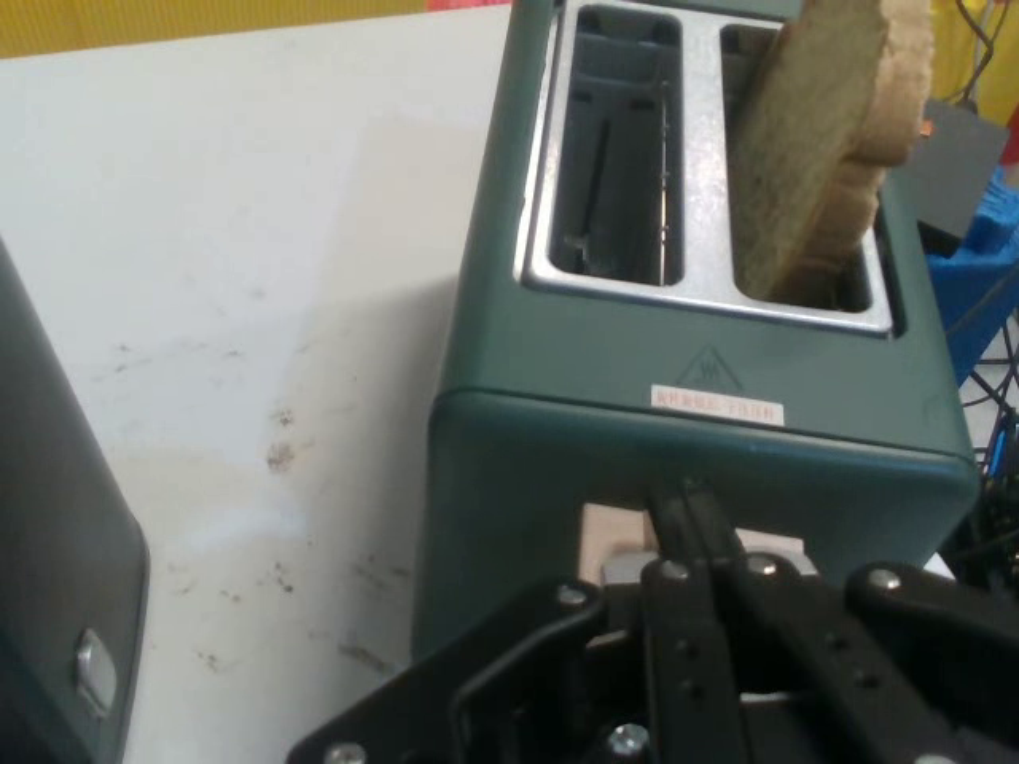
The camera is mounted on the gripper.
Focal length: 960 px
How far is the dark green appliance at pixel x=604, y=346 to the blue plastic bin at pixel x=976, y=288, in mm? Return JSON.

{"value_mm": 824}

